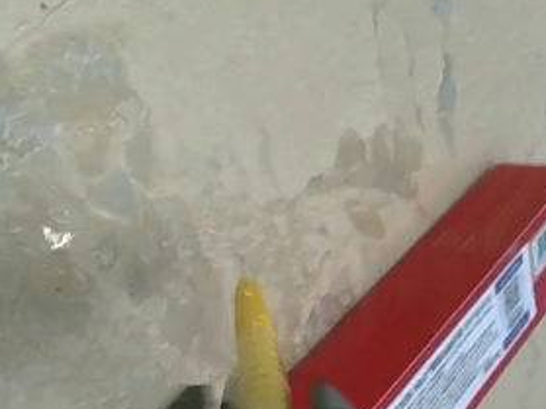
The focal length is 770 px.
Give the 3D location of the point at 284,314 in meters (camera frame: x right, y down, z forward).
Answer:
(0.004, 0.038, 0.268)

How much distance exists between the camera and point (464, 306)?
0.280 m

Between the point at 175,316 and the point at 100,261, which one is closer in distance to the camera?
the point at 100,261

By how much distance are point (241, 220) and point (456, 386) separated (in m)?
0.104

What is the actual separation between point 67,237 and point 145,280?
29 millimetres

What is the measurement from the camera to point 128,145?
0.705 ft

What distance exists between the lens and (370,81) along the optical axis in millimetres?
296

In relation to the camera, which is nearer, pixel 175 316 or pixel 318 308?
pixel 175 316

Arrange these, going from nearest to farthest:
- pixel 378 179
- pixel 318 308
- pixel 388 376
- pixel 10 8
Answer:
pixel 10 8
pixel 388 376
pixel 318 308
pixel 378 179

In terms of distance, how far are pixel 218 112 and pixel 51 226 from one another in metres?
0.067

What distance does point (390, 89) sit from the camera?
0.306 meters

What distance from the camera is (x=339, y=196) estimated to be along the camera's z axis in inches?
11.31

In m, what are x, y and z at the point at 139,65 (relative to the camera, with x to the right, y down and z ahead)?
(-0.036, -0.037, 0.217)

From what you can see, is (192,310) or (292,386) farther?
(292,386)

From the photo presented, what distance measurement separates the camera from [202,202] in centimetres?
23.7

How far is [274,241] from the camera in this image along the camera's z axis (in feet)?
0.860

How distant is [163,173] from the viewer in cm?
22.5

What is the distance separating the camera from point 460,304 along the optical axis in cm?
28.0

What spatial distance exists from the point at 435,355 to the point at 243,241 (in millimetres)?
80

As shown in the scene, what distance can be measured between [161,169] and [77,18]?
0.047 metres

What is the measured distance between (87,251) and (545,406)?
1.130 ft

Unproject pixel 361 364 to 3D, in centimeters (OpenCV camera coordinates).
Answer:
(3.1, 5.6, 26.5)

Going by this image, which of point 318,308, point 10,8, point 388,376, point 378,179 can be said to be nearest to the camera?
point 10,8
